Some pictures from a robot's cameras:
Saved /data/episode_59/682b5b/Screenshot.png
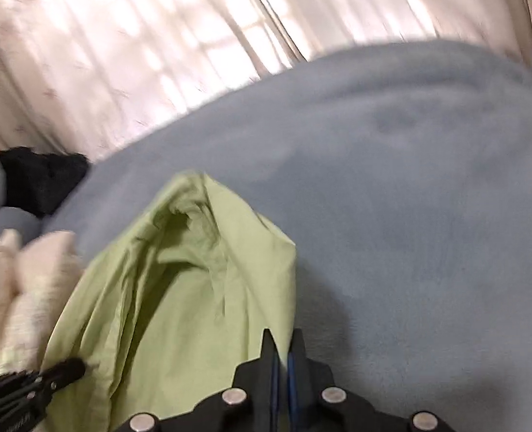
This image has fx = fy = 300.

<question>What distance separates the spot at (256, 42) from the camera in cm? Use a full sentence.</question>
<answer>Looking through the camera, the spot at (256, 42) is about 85.7 centimeters away.</answer>
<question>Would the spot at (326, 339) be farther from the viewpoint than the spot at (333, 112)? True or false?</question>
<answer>false</answer>
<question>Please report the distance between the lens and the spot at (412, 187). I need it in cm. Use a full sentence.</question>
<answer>The distance from the camera to the spot at (412, 187) is 26.8 centimeters.</answer>
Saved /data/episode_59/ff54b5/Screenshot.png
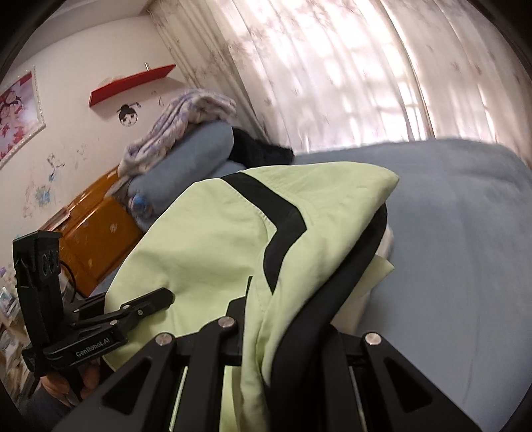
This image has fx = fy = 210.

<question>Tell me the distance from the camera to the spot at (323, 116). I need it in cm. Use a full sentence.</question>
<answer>The spot at (323, 116) is at a depth of 106.2 centimeters.</answer>
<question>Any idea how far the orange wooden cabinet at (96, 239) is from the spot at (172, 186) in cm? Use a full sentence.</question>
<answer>The estimated distance from the spot at (172, 186) to the orange wooden cabinet at (96, 239) is 64.0 centimeters.</answer>
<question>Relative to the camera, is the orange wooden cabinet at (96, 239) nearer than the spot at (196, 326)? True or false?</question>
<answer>false</answer>
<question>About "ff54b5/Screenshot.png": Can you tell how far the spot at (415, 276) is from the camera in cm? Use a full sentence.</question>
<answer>The range from the camera to the spot at (415, 276) is 33.9 centimeters.</answer>
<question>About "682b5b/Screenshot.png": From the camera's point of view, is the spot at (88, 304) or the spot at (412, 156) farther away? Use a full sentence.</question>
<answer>Of the pair the spot at (412, 156) and the spot at (88, 304), the one farther out is the spot at (412, 156).</answer>
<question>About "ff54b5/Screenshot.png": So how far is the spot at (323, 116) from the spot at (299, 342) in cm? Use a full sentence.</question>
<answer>Measured in 3D, the distance from the spot at (323, 116) to the spot at (299, 342) is 127.4 centimeters.</answer>
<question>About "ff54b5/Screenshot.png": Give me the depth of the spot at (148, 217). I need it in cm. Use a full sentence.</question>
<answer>The camera depth at the spot at (148, 217) is 83.0 centimeters.</answer>
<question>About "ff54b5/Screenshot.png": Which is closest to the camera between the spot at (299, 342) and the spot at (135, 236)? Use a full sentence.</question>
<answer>Comparing the spot at (299, 342) with the spot at (135, 236), the nearer to the camera is the spot at (299, 342).</answer>
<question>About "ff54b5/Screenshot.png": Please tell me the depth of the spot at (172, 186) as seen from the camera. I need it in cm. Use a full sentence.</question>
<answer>Along the camera's viewing axis, the spot at (172, 186) is 76.8 centimeters out.</answer>
